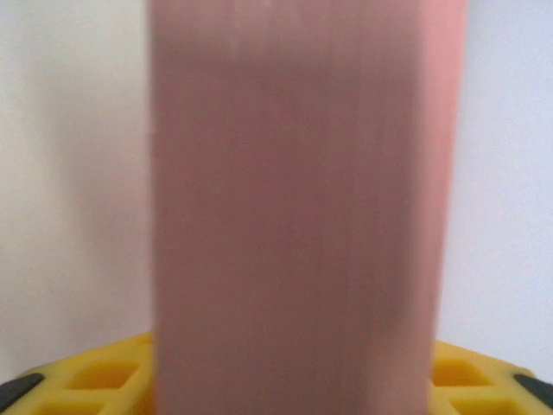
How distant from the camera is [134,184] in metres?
0.135

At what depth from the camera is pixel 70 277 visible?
12.2 centimetres

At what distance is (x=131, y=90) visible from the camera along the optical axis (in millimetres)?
127

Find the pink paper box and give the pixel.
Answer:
(302, 216)

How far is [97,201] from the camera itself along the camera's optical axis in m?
0.125

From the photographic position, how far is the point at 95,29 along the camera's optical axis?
0.374 ft

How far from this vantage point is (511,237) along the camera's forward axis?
0.401 meters

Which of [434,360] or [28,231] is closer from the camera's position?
[434,360]

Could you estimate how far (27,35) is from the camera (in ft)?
0.329

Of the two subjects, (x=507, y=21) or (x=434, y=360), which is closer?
(x=434, y=360)

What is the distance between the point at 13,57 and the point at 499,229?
0.456 meters

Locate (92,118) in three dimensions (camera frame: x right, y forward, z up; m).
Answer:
(-0.066, 0.118, 0.031)

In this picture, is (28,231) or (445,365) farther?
(28,231)

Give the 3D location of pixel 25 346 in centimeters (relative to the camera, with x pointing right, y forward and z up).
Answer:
(-8.6, 11.4, -4.8)

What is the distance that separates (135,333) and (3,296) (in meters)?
0.054

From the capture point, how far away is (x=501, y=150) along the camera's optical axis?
0.390 m

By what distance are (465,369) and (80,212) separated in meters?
0.125

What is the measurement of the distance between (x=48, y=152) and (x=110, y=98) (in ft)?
0.093
